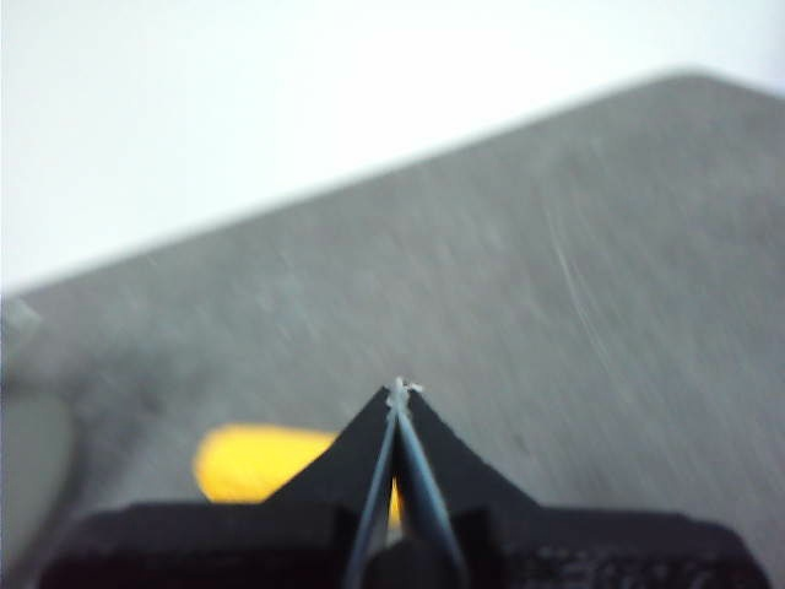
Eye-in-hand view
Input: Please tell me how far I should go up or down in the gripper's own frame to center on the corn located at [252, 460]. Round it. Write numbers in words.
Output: thirteen centimetres down
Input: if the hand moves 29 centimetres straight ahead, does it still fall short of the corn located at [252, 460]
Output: no
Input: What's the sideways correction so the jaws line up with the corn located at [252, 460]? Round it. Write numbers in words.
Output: eight centimetres to the left
